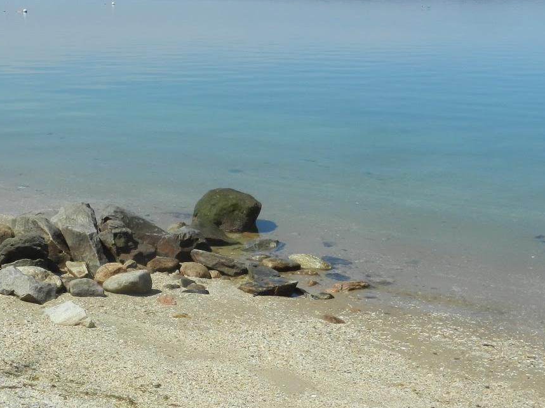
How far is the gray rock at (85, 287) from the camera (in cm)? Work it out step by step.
Edges: (67, 287), (102, 287)
Physical span ≈ 30.7 cm
Span in the image = 102 - 67 = 35 px
Focal length ≈ 880 px
Depth = focal length * physical span / span in the image = 880 * 30.7 / 35 = 771.9 cm
